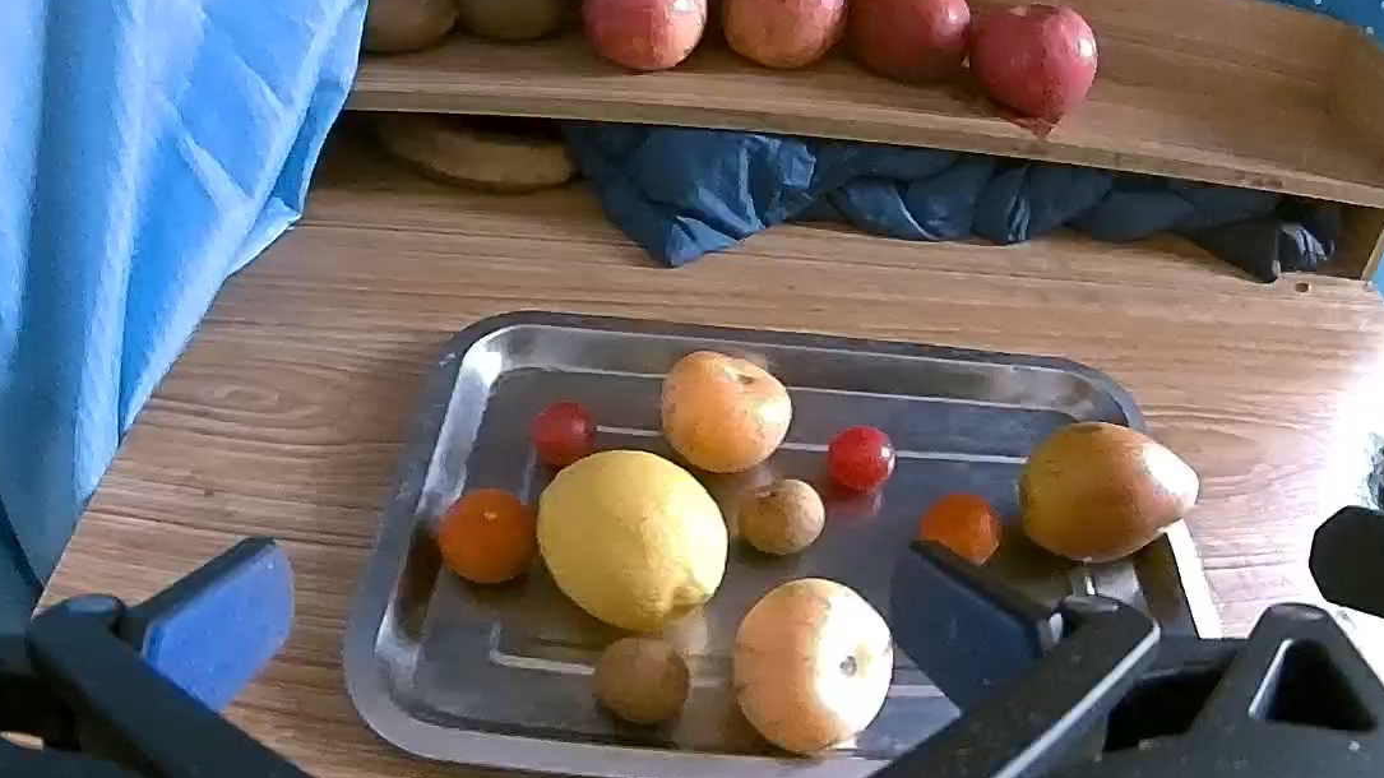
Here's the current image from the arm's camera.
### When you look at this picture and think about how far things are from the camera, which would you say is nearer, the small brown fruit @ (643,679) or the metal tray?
the small brown fruit

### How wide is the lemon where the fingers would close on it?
6.0 centimeters

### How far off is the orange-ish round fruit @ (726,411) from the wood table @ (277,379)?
19.0 centimeters

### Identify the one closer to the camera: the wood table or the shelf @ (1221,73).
the wood table

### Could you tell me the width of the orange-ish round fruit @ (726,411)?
4.9 centimeters

